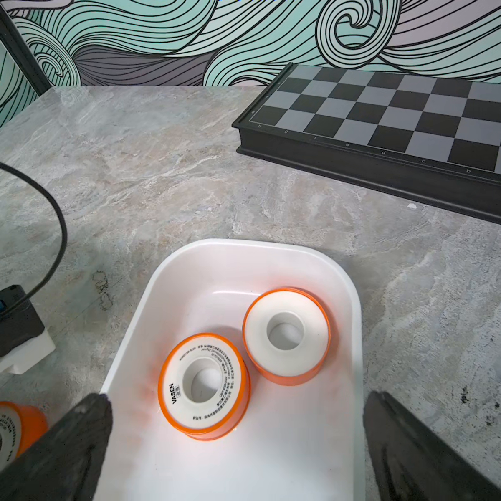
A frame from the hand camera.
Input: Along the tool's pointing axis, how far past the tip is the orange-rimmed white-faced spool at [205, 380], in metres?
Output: Roughly 0.099 m.
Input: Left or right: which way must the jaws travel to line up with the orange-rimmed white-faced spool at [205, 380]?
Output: I'm going with left.
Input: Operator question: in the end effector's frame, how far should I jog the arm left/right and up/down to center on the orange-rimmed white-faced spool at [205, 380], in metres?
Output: Move 0.024 m left and 0.106 m down.
